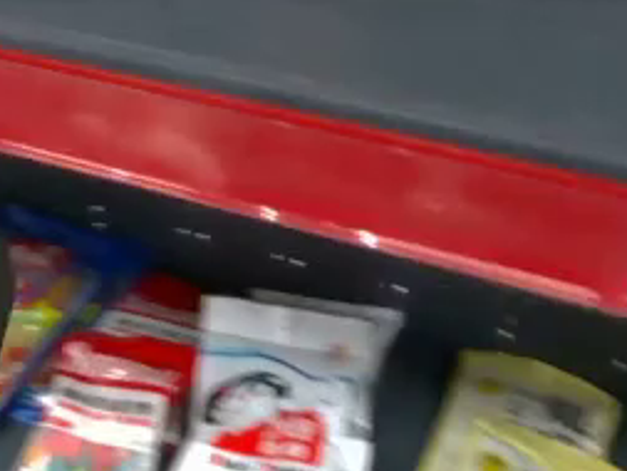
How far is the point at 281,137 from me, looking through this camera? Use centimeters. Roughly 27.2 cm.
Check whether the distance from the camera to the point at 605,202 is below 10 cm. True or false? False.
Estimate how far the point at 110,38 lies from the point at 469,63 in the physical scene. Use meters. Roughly 0.129 m.
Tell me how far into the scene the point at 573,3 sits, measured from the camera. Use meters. Roughly 0.349 m.
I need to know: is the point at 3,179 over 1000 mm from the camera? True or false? False.
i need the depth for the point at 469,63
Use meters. Roughly 0.301 m.
